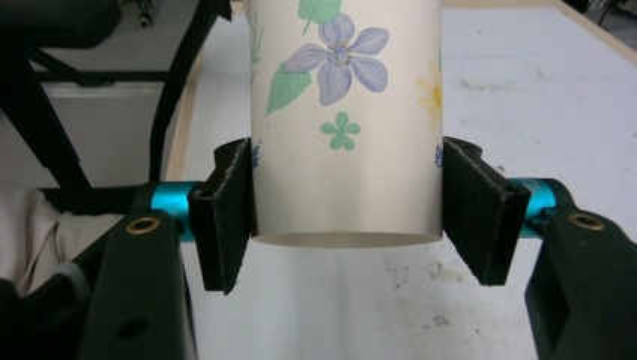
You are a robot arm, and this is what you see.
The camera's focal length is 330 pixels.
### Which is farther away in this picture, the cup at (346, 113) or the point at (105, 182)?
The point at (105, 182), it's more distant.

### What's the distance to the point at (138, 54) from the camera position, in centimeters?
It's roughly 150.4 cm from the lens.

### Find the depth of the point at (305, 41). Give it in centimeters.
Approximately 7.4 cm.

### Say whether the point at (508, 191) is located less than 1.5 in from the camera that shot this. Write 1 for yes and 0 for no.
0

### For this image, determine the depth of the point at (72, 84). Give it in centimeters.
I'd estimate 137.5 cm.

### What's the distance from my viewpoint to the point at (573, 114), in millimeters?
That's 323 mm.

